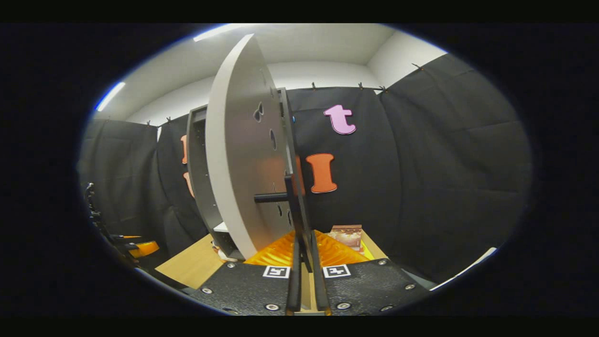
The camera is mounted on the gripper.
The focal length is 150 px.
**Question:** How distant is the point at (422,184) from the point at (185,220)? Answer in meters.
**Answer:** Roughly 1.996 m.

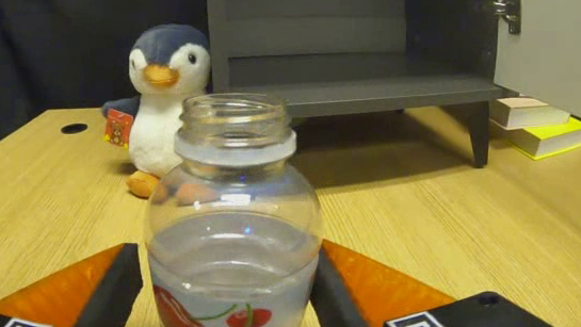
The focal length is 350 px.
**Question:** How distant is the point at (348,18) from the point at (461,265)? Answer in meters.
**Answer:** Roughly 0.490 m.

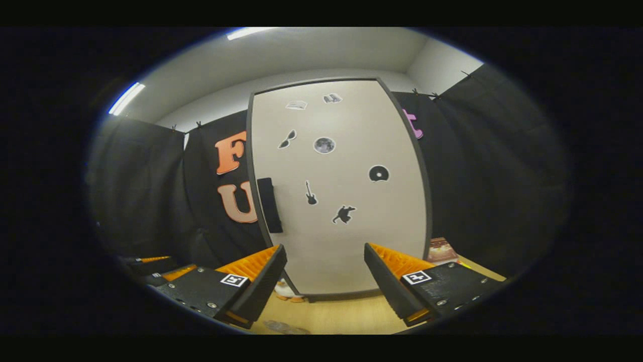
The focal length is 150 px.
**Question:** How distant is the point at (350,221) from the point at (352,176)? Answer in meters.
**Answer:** Roughly 0.091 m.

